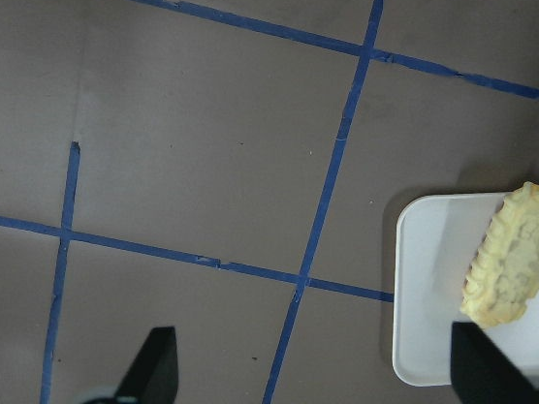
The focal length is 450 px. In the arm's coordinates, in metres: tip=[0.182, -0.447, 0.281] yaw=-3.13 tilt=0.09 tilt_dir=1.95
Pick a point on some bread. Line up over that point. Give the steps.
Bread: at (525, 232)
Going straight down, the gripper lands at: (279, 172)
Gap right in the picture ≈ 0.227 m
Gap up in the picture ≈ -0.055 m
Picture right, in the arm's axes = (cos(yaw), sin(yaw)) = (cos(-3.13), sin(-3.13)) = (-1.000, -0.012)
Picture up, in the arm's axes = (-sin(yaw), cos(yaw)) = (0.012, -1.000)
Move = gap right × picture right + gap up × picture up = 0.227 × (-1.000, -0.012) + (-0.055) × (0.012, -1.000) = (-0.228, 0.052) m
Goal = tip + move = (0.182, -0.447) + (-0.228, 0.052) = (-0.046, -0.395) m
Length of the move = √((-0.228)² + 0.052²) = 0.234 m
Lined up before the move (within 0.02 m)? 0.234 ≥ 0.02, so no
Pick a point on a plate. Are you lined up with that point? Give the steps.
Plate: at (440, 230)
Going straight down, the gripper lands at: (279, 172)
Gap right in the picture ≈ 0.162 m
Gap up in the picture ≈ -0.064 m
Picture right, in the arm's axes = (cos(yaw), sin(yaw)) = (cos(-3.13), sin(-3.13)) = (-1.000, -0.012)
Picture up, in the arm's axes = (-sin(yaw), cos(yaw)) = (0.012, -1.000)
Move = gap right × picture right + gap up × picture up = 0.162 × (-1.000, -0.012) + (-0.064) × (0.012, -1.000) = (-0.163, 0.062) m
Goal = tip + move = (0.182, -0.447) + (-0.163, 0.062) = (0.019, -0.385) m
Length of the move = √((-0.163)² + 0.062²) = 0.174 m
Lined up (within 0.02 m)? 0.174 ≥ 0.02, so no
